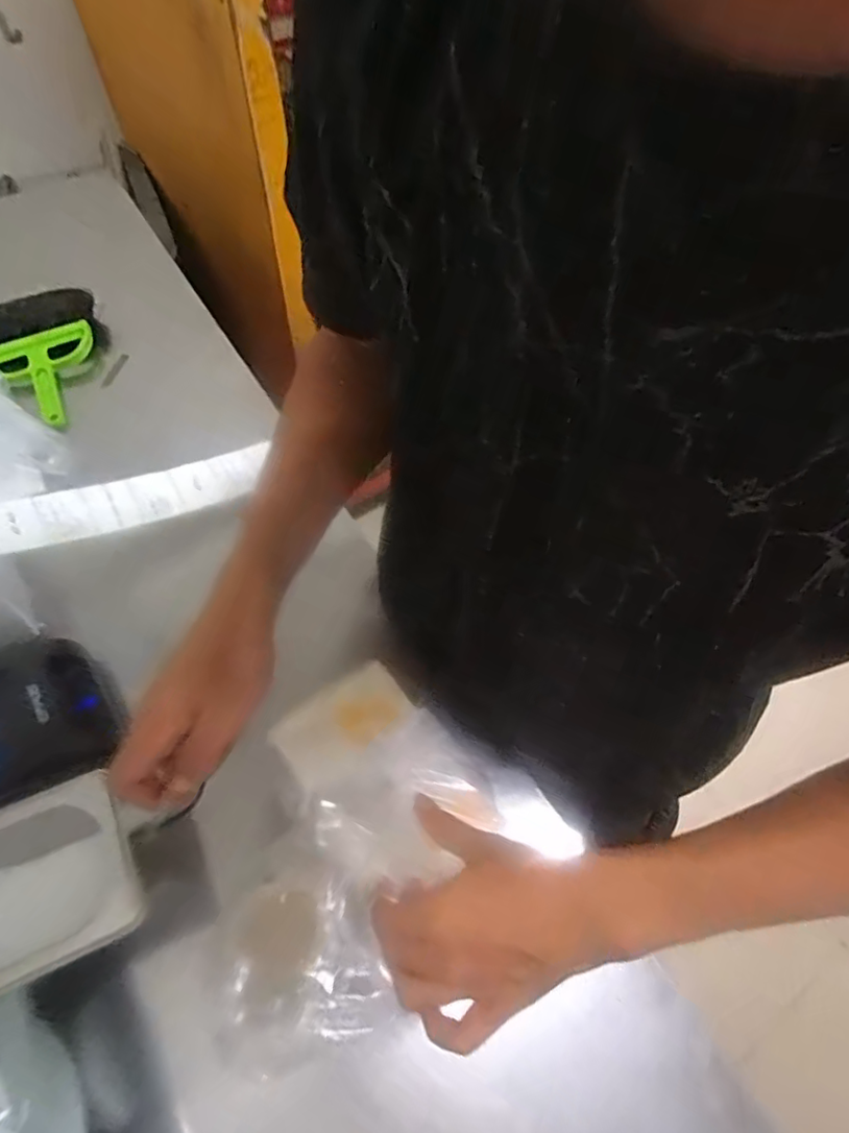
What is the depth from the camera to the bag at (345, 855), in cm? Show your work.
Edges: (425, 709), (231, 1055)
Physical span across the line of sight: about 28.3 cm
Span in the image = sqrt((425 - 231)^2 + (1055 - 709)^2) = 397 px
Focal length: about 610 px
Distance from the camera = focal length * physical span / span in the image = 610 * 28.3 / 397 = 43.5 cm
